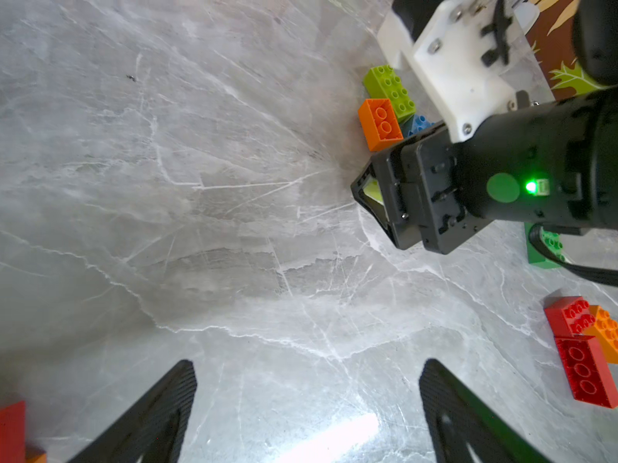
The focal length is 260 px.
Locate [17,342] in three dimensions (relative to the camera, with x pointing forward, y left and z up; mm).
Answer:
(158, 178, -64)

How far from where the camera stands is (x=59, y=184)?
0.185m

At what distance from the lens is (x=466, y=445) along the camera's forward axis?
7.7 cm

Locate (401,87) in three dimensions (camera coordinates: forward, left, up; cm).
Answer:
(30.6, -10.9, 15.9)

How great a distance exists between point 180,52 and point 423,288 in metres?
0.321

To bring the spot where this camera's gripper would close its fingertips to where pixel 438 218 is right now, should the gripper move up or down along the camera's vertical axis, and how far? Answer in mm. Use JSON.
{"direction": "up", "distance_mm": 57}

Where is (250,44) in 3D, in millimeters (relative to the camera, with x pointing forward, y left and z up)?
(272, 61, 185)

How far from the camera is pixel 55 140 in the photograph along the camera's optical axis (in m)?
0.190

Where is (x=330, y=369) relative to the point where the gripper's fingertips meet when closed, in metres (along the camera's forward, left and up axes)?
(0.121, -0.019, -0.058)

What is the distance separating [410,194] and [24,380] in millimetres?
256

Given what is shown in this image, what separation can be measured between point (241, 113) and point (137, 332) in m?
0.193

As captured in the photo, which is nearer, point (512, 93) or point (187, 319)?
point (512, 93)

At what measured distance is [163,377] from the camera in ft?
0.272

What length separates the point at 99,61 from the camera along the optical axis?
8.47 inches

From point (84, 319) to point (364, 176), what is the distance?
0.217 m

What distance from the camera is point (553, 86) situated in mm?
512

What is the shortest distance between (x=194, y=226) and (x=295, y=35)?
23.8 cm

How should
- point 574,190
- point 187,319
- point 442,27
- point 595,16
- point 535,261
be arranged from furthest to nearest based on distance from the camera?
point 535,261 → point 187,319 → point 442,27 → point 574,190 → point 595,16

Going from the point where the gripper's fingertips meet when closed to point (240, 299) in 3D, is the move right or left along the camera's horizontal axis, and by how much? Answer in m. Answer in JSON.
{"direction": "left", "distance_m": 0.054}

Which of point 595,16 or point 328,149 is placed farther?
point 328,149

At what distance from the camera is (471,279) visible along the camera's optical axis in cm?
29.4

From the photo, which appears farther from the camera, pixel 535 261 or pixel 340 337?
pixel 535 261

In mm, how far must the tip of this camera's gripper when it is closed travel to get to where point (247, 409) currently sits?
127

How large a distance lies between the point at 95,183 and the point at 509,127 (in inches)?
10.58

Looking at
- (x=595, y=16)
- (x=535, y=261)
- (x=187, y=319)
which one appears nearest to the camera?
(x=595, y=16)

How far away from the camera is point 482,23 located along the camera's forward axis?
14.3 centimetres

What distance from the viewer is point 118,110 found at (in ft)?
0.691
